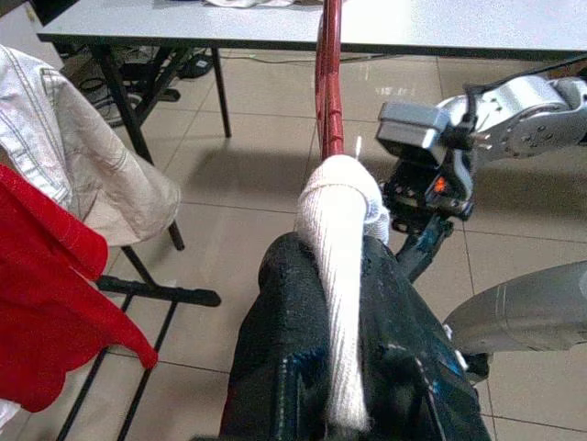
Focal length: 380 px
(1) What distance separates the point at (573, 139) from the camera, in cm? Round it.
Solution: Maybe 30 cm.
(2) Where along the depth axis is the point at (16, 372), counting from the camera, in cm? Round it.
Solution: Around 63 cm.
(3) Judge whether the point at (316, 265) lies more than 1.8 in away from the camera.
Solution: yes
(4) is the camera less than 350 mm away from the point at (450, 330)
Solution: no
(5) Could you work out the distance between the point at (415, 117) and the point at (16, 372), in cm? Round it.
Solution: It's about 74 cm.
